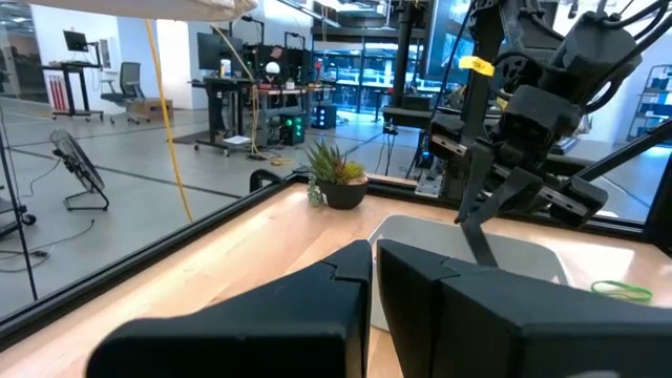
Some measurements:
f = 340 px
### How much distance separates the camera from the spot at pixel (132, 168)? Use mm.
3360mm

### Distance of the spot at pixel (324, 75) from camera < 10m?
yes

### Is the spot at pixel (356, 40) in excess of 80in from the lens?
yes

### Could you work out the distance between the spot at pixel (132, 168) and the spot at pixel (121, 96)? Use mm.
1996mm

